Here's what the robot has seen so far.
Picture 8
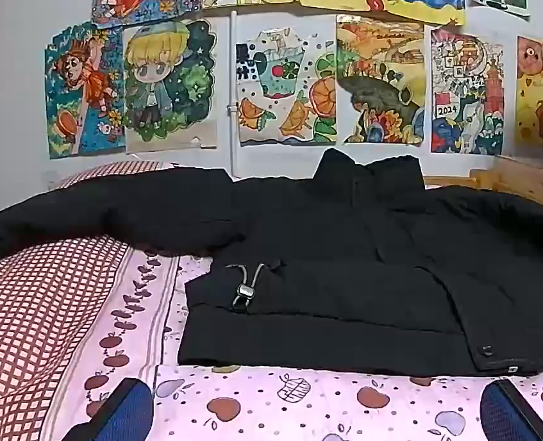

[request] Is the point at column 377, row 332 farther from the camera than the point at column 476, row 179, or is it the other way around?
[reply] The point at column 476, row 179
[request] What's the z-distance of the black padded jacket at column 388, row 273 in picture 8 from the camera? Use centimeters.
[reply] Approx. 30.0 cm
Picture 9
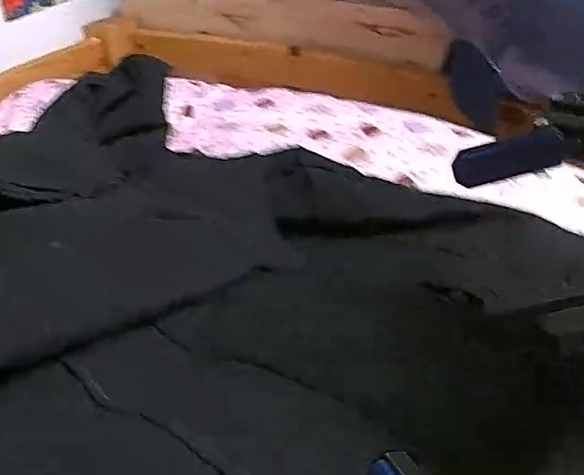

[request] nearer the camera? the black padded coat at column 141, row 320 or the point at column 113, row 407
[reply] The point at column 113, row 407
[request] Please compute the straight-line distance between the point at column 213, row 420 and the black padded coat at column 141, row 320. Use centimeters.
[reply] Approx. 8.6 cm
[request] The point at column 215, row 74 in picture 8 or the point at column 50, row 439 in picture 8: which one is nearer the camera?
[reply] The point at column 50, row 439 in picture 8
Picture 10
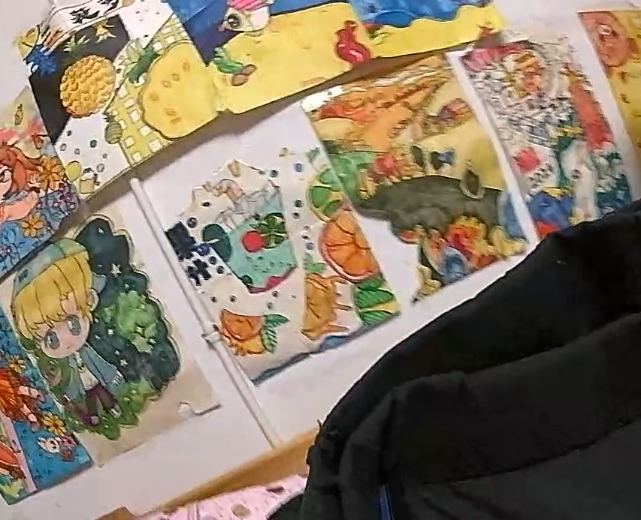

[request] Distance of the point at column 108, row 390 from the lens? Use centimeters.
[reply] Approx. 66.8 cm
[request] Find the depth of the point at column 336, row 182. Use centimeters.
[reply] Approx. 69.5 cm
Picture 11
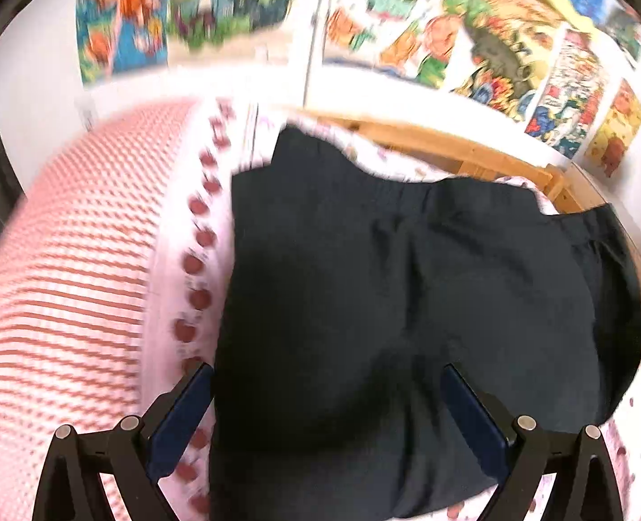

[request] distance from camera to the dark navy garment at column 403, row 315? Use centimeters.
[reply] Approx. 14.9 cm
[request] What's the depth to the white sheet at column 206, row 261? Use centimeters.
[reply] Approx. 19.8 cm
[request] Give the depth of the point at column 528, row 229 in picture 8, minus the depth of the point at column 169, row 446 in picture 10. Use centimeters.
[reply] -16.0 cm
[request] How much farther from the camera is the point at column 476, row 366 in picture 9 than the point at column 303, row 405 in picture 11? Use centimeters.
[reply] 15.9 cm
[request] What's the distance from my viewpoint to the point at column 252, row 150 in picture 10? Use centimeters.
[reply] Approx. 67.8 cm
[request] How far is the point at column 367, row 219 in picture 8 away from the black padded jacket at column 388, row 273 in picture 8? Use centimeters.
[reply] Approx. 25.4 cm
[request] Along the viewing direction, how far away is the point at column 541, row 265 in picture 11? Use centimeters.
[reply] Approx. 17.0 cm
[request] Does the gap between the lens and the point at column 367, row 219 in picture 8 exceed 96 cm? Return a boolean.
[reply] False
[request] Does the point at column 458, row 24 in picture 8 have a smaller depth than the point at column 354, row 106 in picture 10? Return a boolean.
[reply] False
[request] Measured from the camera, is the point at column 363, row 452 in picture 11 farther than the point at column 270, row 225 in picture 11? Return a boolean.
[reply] False
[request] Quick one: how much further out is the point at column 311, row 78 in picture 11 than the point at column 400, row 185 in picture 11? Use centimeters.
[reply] Approx. 26.4 cm
